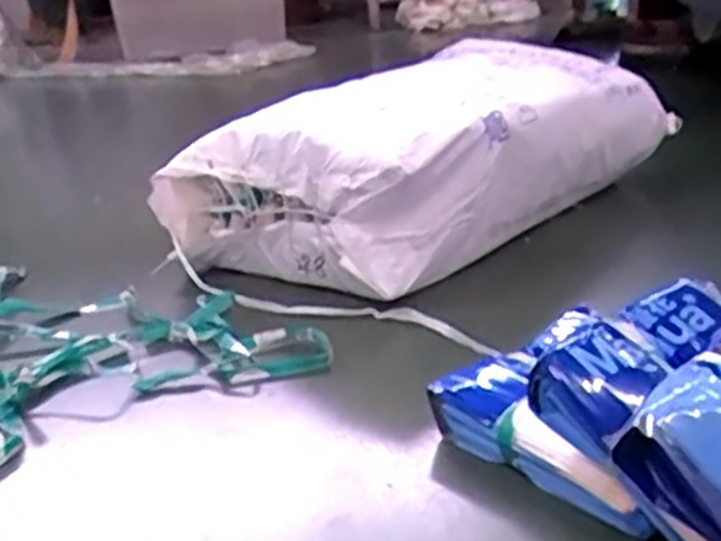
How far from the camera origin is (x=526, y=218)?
3.792ft

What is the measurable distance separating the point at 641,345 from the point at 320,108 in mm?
625

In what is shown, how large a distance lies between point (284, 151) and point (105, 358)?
0.316 metres

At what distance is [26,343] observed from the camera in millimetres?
1020

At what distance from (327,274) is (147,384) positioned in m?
0.267

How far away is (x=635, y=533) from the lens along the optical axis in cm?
63.8

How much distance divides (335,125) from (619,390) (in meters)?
0.597

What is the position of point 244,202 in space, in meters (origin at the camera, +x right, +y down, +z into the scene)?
(-0.148, -0.087, 1.100)

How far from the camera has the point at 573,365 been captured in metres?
0.654

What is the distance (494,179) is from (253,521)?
589 millimetres

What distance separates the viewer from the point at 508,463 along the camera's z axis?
2.393 feet

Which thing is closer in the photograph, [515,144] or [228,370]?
[228,370]

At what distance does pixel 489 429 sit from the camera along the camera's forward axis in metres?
0.732

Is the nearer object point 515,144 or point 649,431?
point 649,431

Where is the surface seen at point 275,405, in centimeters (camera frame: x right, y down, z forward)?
(-8.8, 13.9, 89.0)

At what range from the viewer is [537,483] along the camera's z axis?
2.330 ft

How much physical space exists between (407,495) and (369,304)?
36.1cm

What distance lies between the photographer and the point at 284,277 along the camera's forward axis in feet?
3.659

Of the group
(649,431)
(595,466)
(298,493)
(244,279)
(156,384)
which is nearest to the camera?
(649,431)

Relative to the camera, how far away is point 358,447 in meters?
0.806

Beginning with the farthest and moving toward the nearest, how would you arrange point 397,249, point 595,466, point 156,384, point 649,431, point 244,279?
point 244,279 → point 397,249 → point 156,384 → point 595,466 → point 649,431

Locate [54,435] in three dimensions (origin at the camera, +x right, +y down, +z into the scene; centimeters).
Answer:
(-31.0, 16.7, 86.8)

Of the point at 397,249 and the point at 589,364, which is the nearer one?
the point at 589,364
